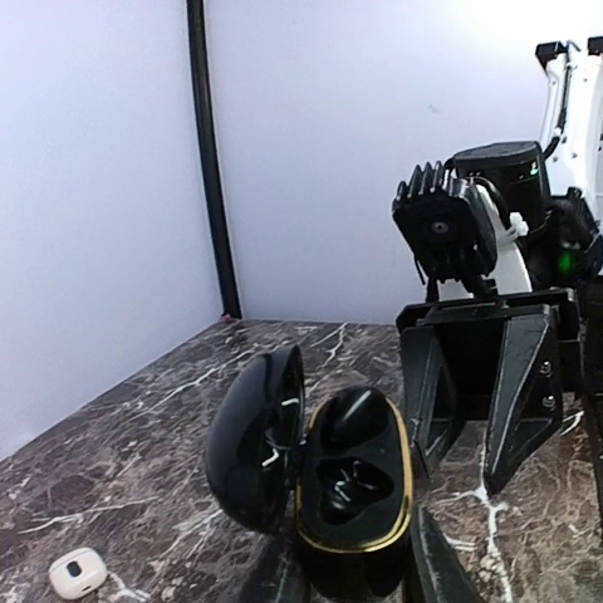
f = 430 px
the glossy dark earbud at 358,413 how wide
15 millimetres
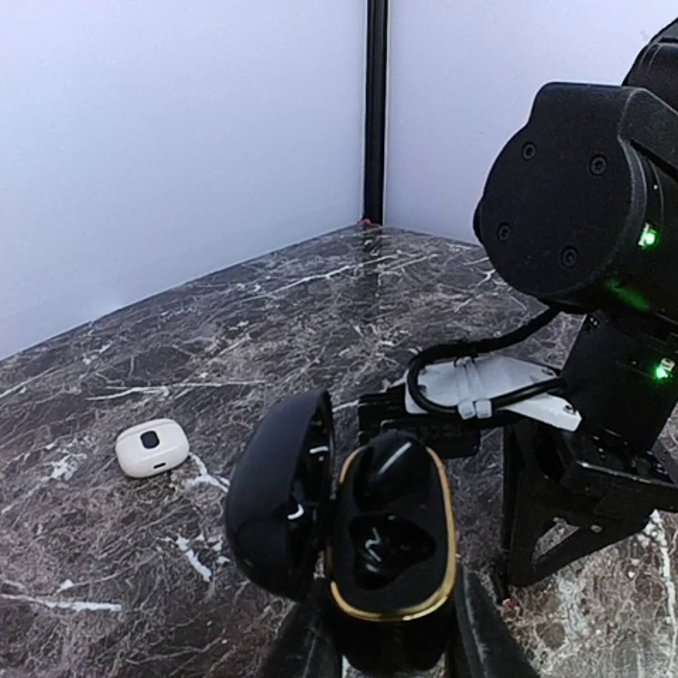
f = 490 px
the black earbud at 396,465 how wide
16 millimetres
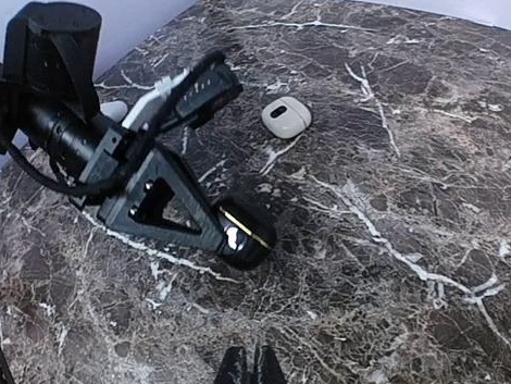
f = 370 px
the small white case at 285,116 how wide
45 millimetres
